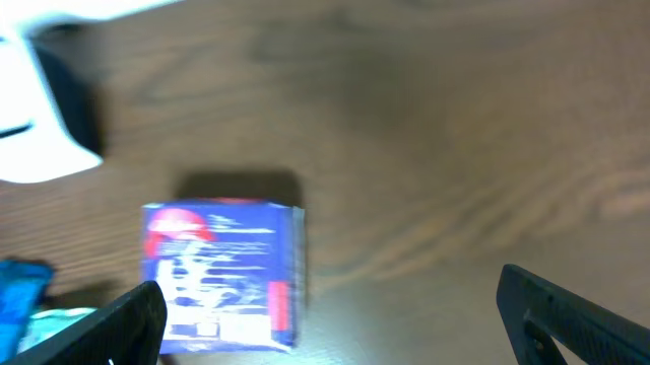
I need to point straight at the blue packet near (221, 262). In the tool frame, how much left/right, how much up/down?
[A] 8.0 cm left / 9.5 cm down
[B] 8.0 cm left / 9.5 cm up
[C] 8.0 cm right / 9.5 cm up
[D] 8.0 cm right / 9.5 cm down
A
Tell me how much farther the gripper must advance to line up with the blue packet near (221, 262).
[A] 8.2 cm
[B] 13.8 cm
B
